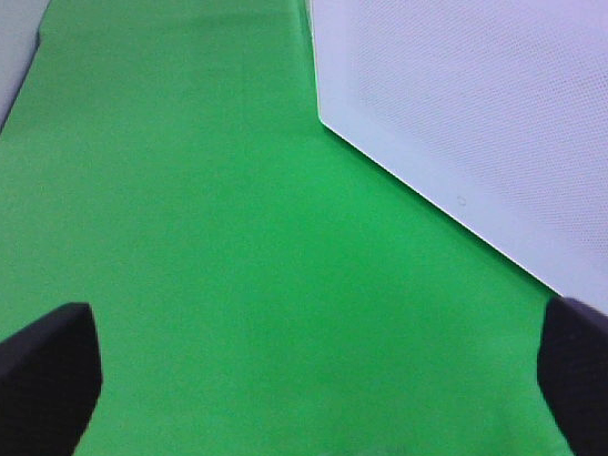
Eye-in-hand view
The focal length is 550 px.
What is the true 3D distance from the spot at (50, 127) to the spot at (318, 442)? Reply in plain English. It's about 42.9 centimetres.
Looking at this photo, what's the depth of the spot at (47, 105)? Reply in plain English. It's roughly 60.3 centimetres from the lens.
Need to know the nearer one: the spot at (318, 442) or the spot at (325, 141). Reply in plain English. Pretty sure it's the spot at (318, 442).
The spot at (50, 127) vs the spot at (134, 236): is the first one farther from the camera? yes
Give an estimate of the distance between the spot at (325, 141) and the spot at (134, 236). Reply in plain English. ~19.6 centimetres
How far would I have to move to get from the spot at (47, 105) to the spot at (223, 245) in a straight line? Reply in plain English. Roughly 29.9 centimetres.
